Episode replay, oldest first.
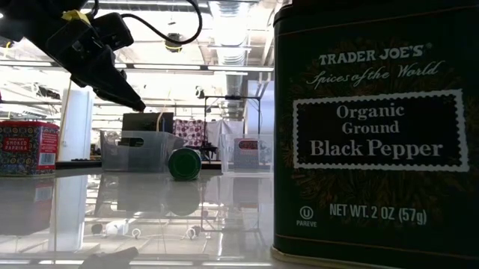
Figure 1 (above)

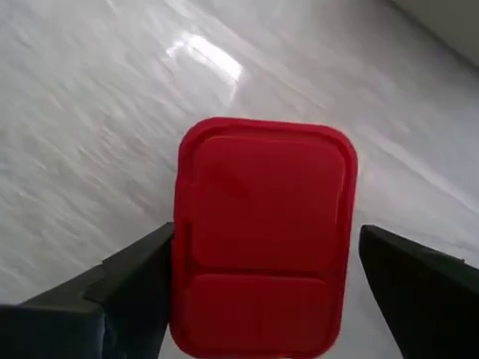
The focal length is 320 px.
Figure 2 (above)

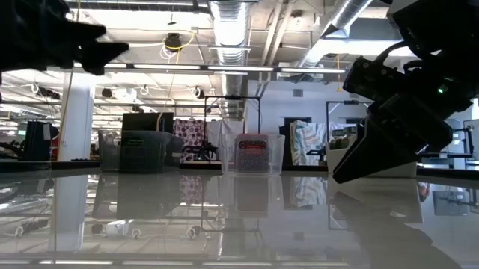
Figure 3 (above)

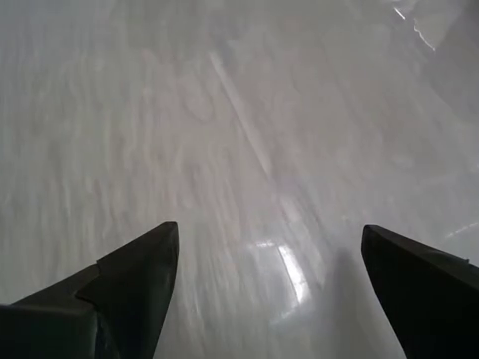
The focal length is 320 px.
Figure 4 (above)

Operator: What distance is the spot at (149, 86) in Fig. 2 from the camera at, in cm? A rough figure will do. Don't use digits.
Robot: Fifteen centimetres.
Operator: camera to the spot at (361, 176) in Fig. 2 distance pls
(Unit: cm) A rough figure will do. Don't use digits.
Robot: Sixteen centimetres.
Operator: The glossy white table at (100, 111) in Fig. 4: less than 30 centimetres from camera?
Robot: Yes.
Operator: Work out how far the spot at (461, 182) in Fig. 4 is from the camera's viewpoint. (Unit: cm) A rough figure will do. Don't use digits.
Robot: Fourteen centimetres.
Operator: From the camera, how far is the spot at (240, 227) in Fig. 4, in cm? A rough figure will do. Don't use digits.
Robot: Twelve centimetres.
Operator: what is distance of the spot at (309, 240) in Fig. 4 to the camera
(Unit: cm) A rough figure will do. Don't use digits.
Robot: Twelve centimetres.
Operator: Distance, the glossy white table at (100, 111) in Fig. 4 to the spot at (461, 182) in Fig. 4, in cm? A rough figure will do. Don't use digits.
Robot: Sixteen centimetres.
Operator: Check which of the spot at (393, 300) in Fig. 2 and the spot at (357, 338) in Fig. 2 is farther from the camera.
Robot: The spot at (357, 338) in Fig. 2.
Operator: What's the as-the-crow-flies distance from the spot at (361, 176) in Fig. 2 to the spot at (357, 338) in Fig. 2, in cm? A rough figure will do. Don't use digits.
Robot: Nine centimetres.
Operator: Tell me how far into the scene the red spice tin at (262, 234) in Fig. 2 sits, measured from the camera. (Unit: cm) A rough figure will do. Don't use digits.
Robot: Eight centimetres.
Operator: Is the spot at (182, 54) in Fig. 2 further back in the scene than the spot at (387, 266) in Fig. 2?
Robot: Yes.
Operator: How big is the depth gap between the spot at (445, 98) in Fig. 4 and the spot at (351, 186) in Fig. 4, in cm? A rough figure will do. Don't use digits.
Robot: Three centimetres.
